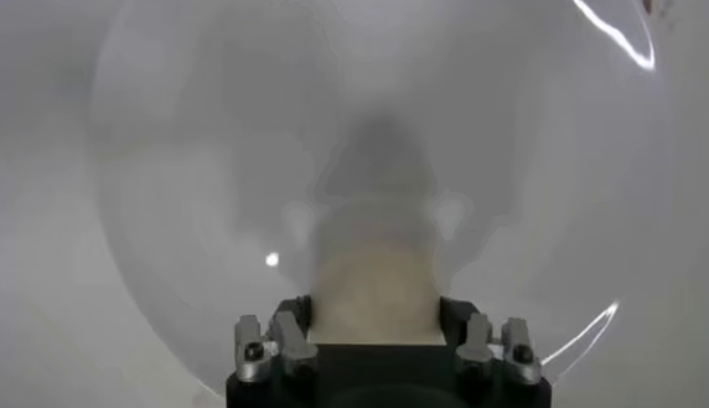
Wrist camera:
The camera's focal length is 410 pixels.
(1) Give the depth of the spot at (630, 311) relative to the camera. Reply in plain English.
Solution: Estimated at 26.6 cm.
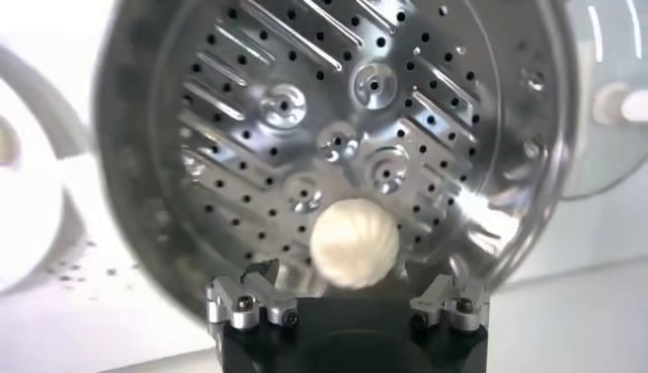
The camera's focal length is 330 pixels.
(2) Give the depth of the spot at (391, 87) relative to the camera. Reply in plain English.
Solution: Estimated at 26.2 cm.
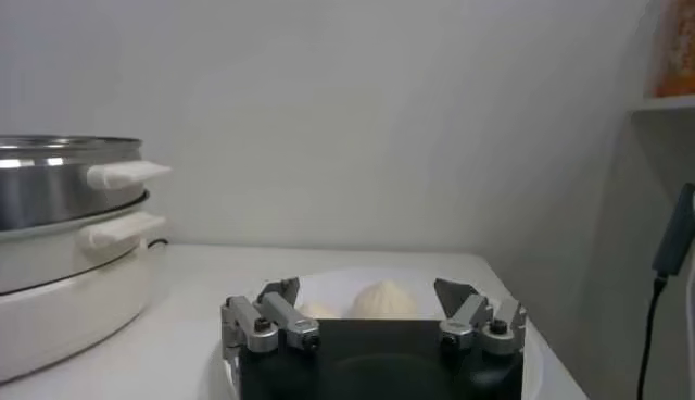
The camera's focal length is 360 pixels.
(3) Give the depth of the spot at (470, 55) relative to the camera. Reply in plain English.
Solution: Estimated at 59.4 cm.
